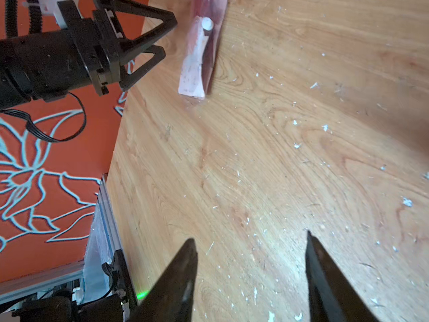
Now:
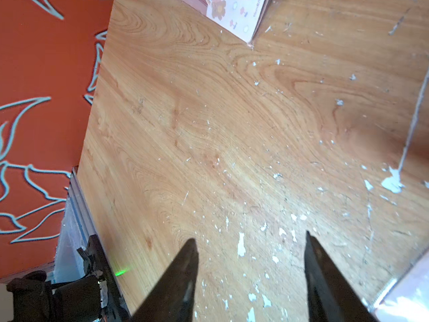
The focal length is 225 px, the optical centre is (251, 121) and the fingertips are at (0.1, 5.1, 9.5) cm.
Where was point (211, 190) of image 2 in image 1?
[239, 250]
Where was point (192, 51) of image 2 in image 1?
[223, 90]
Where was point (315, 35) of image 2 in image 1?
[377, 108]
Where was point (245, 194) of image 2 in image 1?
[278, 270]
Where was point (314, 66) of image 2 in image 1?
[373, 147]
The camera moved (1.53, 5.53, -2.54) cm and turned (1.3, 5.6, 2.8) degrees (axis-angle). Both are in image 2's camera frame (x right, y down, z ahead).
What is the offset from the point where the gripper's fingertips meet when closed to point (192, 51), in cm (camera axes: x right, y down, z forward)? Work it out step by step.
In image 1: (223, 90)
Lens distortion: small, but non-square pixels can throw off triangulation
Depth by eye ≈ 28.0 cm
Right of the camera ≈ -7.4 cm
Down from the camera ≈ -8.1 cm
Offset = (right, down, depth) - fingertips = (-7.4, -8.1, 28.0) - (0.1, 5.1, 9.5) = (-7.5, -13.2, 18.5) cm
Would closing now pinch that exact spot? no
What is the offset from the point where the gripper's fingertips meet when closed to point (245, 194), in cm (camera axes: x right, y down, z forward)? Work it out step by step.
In image 1: (278, 270)
Lens distortion: small
Without the rotation = (278, 270) rotated by (-1.3, -5.6, -2.8) degrees = (264, 275)
Shift in y = 275 - 194 = 81 px
Pixels from centre = 275 - 121 = 154 px
Depth = (focal length × move down - pixels from centre × move ahead) / shift = (225 × 5.53 - 154 × (-2.54)) / 81 = (1244.25 - (-391.16)) / 81 = 1635.41 / 81 = 20.2 cm
Right of the camera ≈ -0.6 cm
Down from the camera ≈ 6.0 cm
Offset = (right, down, depth) - fingertips = (-0.6, 6.0, 20.2) - (0.1, 5.1, 9.5) = (-0.7, 0.9, 10.7) cm
Would closing now pinch that exact spot? no
